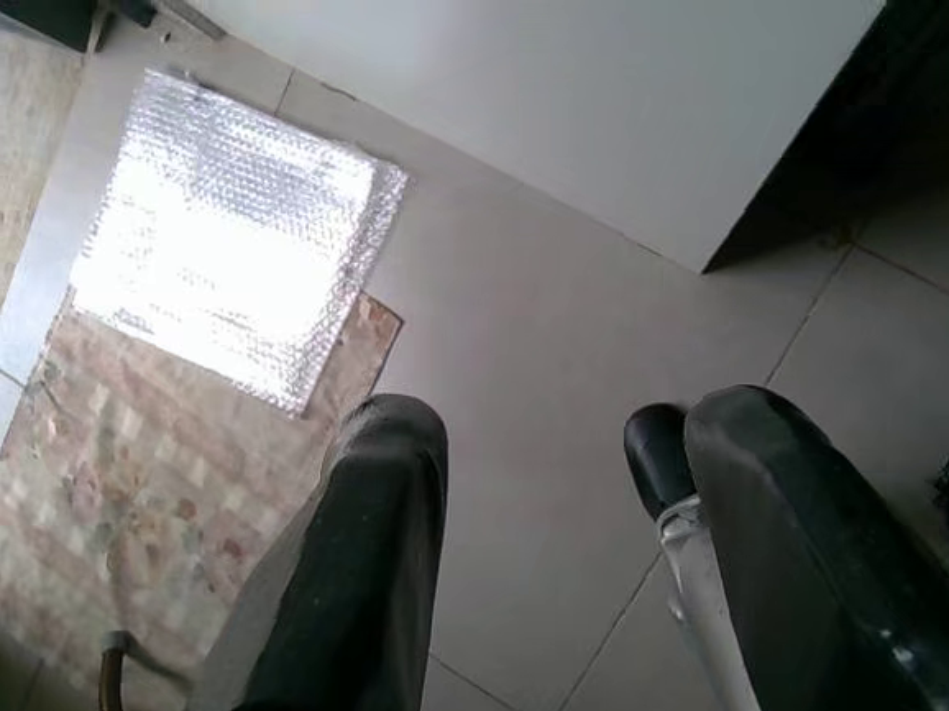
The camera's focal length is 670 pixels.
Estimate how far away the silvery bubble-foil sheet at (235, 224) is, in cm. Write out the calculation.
True size: about 28.6 cm
Edge pixels: (179, 355), (279, 122)
Size in pixels = sqrt((279 - 179)^2 + (355 - 122)^2) = 254 px
Distance from the camera = focal length * true size / size in pixels = 670 * 28.6 / 254 = 75.4 cm
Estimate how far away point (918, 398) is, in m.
0.62
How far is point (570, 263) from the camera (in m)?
0.68
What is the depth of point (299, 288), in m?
0.73
